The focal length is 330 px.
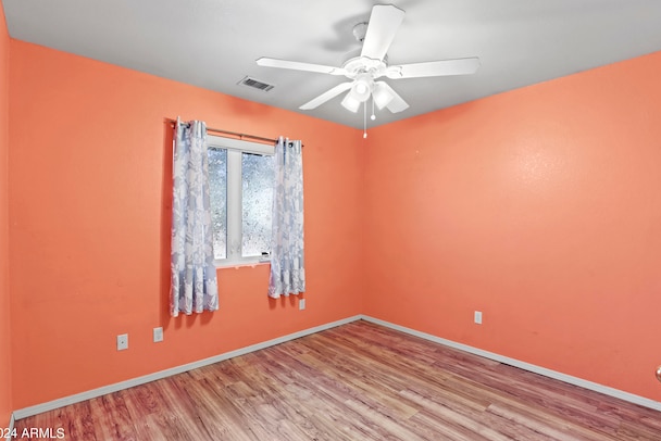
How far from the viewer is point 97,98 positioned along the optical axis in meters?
2.48

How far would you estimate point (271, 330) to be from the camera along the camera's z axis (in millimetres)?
3472

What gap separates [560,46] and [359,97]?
1.43 meters

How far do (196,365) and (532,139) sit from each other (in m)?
3.59

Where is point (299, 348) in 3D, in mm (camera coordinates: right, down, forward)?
(-322, 1332, 3397)

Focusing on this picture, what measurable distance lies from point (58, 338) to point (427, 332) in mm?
3301

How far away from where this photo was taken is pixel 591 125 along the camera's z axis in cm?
252

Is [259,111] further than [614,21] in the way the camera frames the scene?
Yes

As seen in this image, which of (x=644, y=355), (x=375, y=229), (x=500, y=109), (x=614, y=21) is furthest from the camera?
(x=375, y=229)

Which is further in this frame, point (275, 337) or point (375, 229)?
point (375, 229)

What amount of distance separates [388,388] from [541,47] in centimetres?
274

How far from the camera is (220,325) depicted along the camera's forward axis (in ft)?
10.2

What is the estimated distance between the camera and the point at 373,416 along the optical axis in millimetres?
2226

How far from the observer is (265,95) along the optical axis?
3125 mm

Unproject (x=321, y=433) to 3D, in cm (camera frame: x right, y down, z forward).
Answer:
(-6, 135, 206)

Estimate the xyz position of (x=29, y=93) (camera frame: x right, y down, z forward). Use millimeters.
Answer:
(-2021, -851, 2233)

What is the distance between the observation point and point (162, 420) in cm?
219

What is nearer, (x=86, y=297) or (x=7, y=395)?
(x=7, y=395)

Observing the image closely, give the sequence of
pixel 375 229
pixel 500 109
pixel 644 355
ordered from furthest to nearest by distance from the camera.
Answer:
pixel 375 229
pixel 500 109
pixel 644 355

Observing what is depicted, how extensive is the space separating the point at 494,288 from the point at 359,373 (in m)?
1.51

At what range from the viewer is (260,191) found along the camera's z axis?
3.48 m

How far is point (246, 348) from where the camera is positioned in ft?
10.7

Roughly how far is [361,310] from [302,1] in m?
3.58
